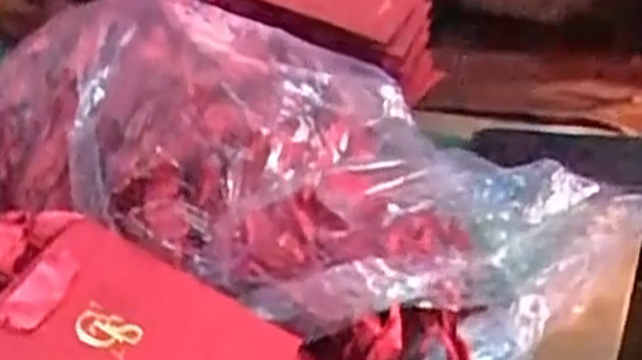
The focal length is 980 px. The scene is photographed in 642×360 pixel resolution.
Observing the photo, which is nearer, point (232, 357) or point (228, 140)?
point (232, 357)

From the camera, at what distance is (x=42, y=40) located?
2.443 feet

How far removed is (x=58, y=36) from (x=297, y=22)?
18.6 cm

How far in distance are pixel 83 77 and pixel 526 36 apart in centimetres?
50.7

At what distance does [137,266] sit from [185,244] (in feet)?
0.153

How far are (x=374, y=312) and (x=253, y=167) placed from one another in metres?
0.104

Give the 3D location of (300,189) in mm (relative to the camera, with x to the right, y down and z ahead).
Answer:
(-12, 5, 548)

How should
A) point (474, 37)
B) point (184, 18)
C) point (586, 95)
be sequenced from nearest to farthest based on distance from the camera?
point (184, 18), point (586, 95), point (474, 37)

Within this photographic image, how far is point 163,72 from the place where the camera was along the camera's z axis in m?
0.631

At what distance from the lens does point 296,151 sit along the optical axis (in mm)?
563

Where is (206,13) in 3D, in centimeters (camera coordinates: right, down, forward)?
(-8.6, -12.5, 73.0)

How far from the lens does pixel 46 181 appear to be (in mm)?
639

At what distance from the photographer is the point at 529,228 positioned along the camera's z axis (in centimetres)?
58.3

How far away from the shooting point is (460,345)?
0.592 meters

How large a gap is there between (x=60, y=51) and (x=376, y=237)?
1.017 feet

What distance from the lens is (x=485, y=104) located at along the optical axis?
2.886 feet

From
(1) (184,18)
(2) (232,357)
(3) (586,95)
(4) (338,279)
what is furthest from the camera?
(3) (586,95)

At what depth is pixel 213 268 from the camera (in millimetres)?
541

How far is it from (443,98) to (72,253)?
1.408ft

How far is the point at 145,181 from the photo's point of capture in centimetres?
56.1

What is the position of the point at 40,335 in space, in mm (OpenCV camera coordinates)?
(-131, 73, 448)

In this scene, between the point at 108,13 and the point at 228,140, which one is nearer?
the point at 228,140

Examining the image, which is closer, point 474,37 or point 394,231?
point 394,231
